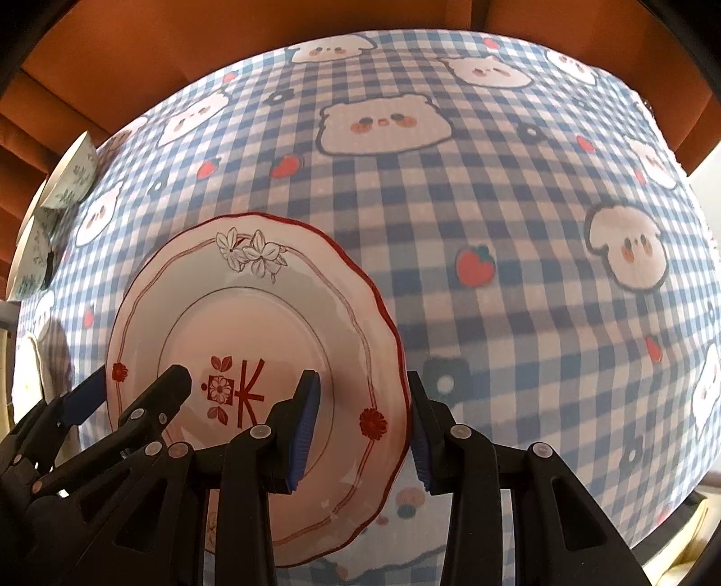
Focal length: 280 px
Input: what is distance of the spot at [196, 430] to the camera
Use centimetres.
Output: 12.5
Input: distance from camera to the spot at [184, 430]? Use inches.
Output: 4.9
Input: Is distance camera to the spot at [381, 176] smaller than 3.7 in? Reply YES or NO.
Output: NO
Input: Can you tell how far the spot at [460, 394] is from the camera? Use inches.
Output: 5.0
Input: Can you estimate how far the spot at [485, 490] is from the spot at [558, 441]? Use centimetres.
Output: 10.6
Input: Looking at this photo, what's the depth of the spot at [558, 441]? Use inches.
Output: 4.4
